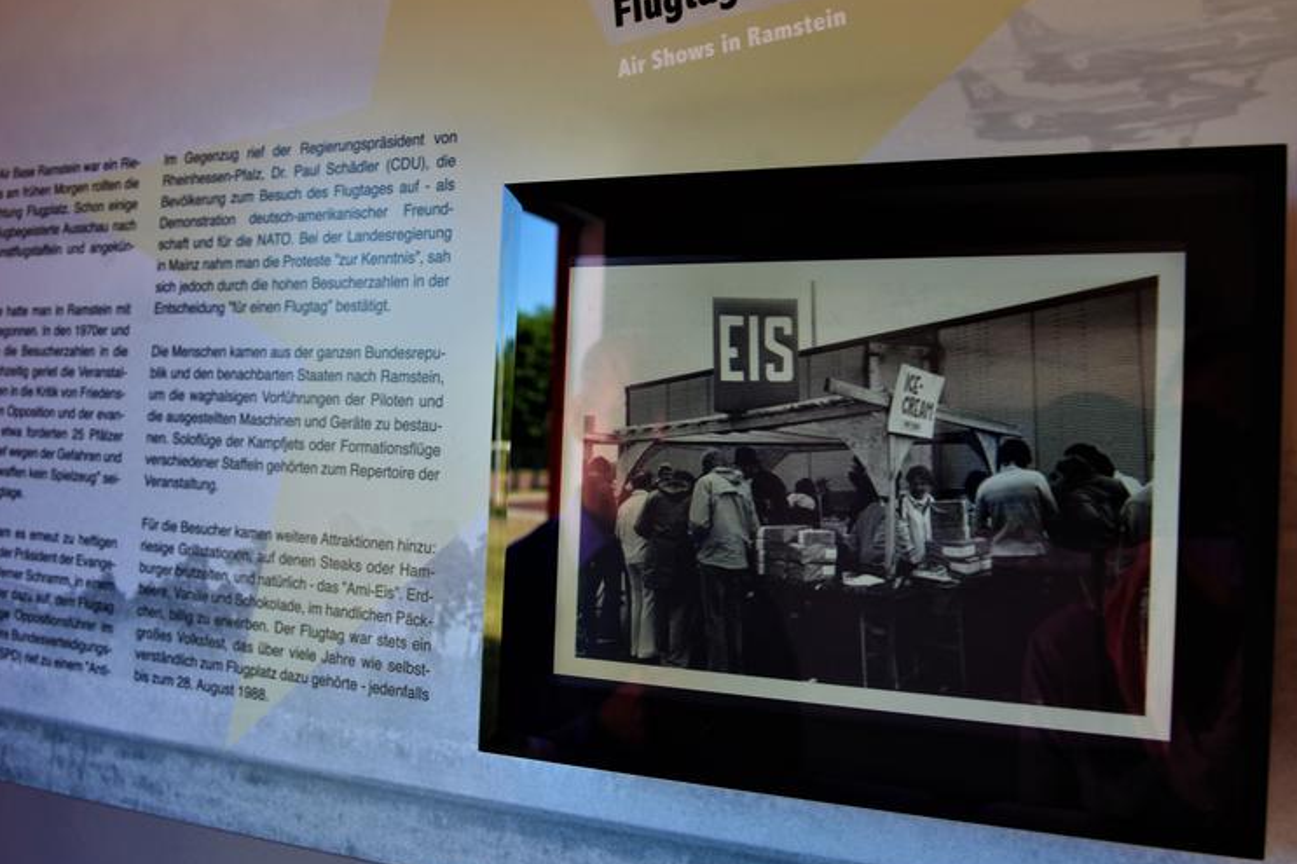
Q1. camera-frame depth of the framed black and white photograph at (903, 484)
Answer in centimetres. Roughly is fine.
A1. Estimated at 69 cm.

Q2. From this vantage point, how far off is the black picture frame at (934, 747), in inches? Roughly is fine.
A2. About 27 in.

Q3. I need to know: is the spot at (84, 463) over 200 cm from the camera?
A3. no

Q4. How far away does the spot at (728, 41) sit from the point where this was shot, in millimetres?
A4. Depth: 775 mm.

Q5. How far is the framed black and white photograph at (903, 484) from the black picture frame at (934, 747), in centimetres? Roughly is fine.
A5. Approximately 16 cm.

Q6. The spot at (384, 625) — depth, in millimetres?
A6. It's about 857 mm away.

